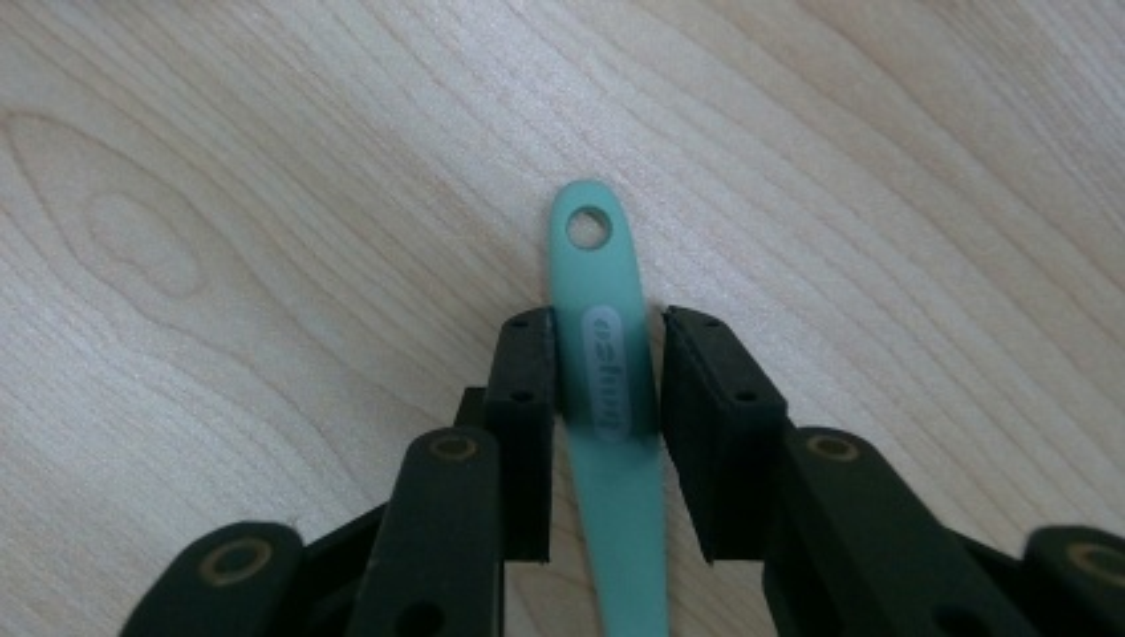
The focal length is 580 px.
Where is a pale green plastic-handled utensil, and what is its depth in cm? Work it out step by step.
Pixel: (595, 277)
Endpoints: (566, 414), (653, 405)
Size in the image = sqrt((653 - 566)**2 + (414 - 405)**2) = 87 px
Real size ~ 1.4 cm
Distance = focal length * real size / size in the image = 580 * 1.4 / 87 = 9.3 cm
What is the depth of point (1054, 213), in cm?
11.2
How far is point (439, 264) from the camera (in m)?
0.11
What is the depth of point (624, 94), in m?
0.11
